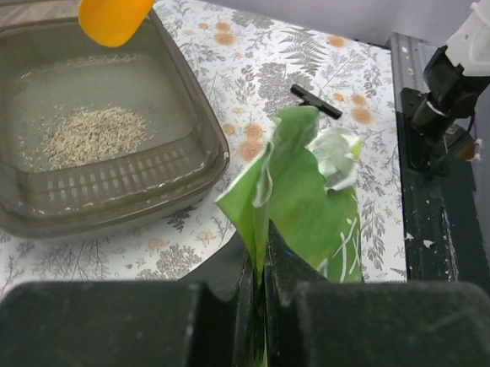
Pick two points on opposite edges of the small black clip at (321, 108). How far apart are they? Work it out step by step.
Actual size ≈ 9.7 cm
Endpoints: (291, 90), (338, 118)
Apparent size = sqrt((338 - 291)^2 + (118 - 90)^2) = 55 px
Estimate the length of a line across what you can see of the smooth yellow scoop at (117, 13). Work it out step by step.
Actual size ≈ 7.3 cm
Endpoints: (78, 13), (148, 13)
Apparent size = 148 - 78 = 70 px
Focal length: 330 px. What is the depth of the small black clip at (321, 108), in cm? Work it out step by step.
Distance from the camera = focal length * actual size / apparent size = 330 * 9.7 / 55 = 58.2 cm
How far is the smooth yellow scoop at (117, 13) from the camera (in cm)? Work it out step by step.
Distance from the camera = focal length * actual size / apparent size = 330 * 7.3 / 70 = 34.4 cm
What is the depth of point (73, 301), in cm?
3.2
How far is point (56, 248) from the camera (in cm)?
37.7
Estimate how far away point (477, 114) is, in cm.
64.3
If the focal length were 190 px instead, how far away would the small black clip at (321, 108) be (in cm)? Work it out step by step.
Distance from the camera = focal length * actual size / apparent size = 190 * 9.7 / 55 = 33.5 cm
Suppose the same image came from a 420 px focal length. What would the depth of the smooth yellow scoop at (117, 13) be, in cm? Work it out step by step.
Distance from the camera = focal length * actual size / apparent size = 420 * 7.3 / 70 = 43.8 cm
